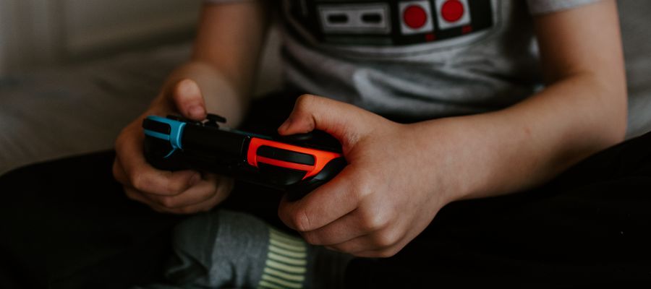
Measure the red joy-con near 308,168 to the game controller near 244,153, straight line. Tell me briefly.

approx 4.2 centimetres

